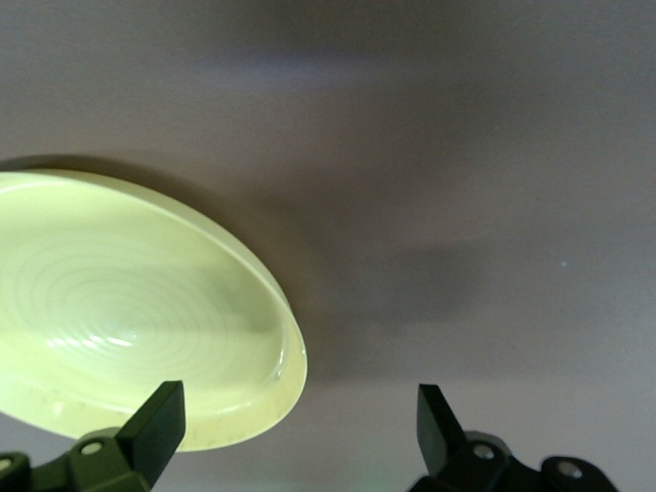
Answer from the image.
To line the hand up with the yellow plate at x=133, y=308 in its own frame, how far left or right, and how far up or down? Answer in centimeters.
Left 8.4 centimeters, up 2.7 centimeters.

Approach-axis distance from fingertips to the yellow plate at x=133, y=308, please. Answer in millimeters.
Around 31 millimeters.

